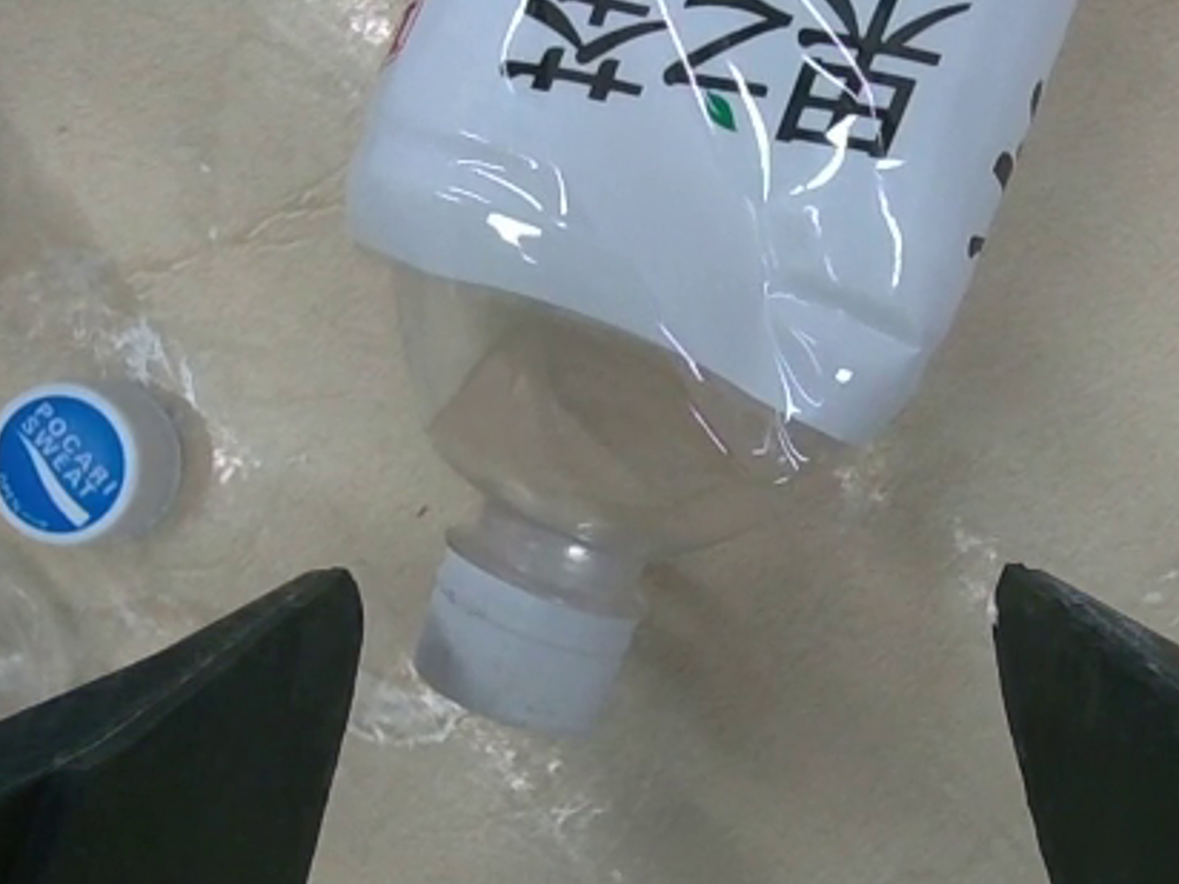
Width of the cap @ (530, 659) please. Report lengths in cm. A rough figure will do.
I'd say 2 cm.
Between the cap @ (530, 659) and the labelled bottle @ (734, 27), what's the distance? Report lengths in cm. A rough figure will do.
Best guess: 9 cm.
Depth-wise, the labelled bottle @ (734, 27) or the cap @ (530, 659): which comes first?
The labelled bottle, by the look of it.
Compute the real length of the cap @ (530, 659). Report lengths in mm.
I'd put the cap @ (530, 659) at 28 mm.
